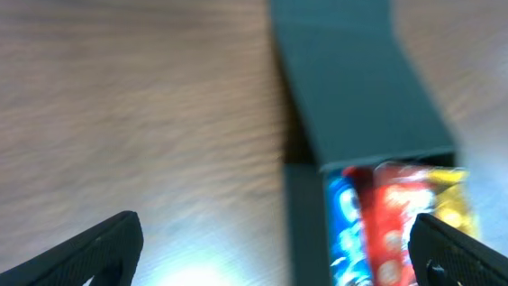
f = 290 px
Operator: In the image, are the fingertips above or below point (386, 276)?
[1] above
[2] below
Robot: 1
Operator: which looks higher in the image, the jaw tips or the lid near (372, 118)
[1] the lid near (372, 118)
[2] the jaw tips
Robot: 1
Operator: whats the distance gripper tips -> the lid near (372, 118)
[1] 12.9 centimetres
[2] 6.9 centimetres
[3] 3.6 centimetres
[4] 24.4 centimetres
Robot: 4
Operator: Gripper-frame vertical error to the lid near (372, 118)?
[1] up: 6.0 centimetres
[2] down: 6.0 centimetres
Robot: 2
